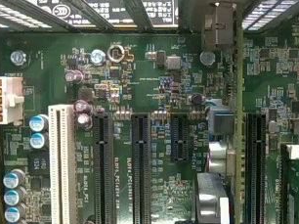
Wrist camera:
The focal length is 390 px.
distant one of the gpu at pixel (212, 210), the spot at (197, 153): The spot at (197, 153).
estimated depth of the motherboard at pixel (128, 70): 20.9 centimeters.
camera range to the spot at (20, 159): 21.5 centimeters.
